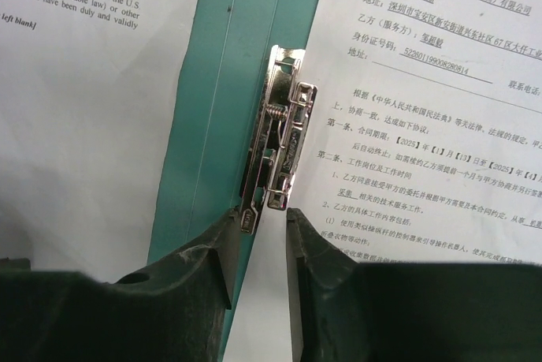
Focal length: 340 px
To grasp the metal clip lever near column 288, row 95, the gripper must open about 2.7 cm.
